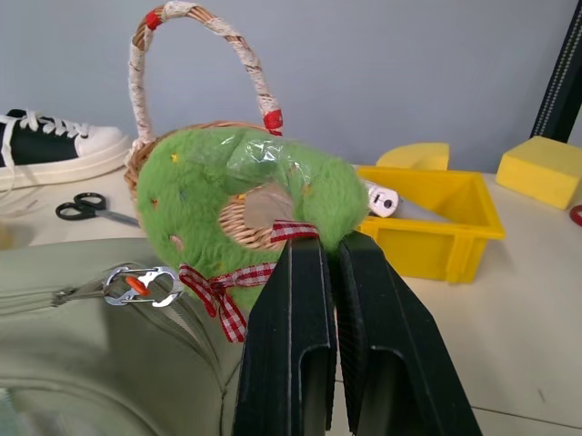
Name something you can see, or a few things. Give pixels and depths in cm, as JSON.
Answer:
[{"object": "green plush keychain", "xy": [240, 205], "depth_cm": 11.8}]

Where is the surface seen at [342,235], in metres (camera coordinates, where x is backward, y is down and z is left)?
(-0.090, 0.005, -0.013)

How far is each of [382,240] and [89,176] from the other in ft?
1.572

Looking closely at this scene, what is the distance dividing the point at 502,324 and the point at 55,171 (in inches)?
24.79

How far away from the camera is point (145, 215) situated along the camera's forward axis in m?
0.119

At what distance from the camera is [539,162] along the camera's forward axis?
0.477m

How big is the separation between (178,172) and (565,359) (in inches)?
13.71

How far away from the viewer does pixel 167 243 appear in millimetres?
120

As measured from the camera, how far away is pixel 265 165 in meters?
0.112

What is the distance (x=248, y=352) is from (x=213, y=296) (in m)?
0.059

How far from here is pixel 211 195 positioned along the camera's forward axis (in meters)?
0.117

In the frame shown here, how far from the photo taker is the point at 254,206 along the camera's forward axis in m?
0.117

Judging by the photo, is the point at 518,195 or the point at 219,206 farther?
the point at 518,195

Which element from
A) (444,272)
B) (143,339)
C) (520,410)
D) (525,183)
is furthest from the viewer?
(525,183)

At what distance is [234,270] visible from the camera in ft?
0.397

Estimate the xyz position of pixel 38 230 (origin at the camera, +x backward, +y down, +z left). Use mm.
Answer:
(-470, 20, 333)

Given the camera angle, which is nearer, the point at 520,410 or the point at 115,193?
the point at 520,410

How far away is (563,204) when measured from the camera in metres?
0.470
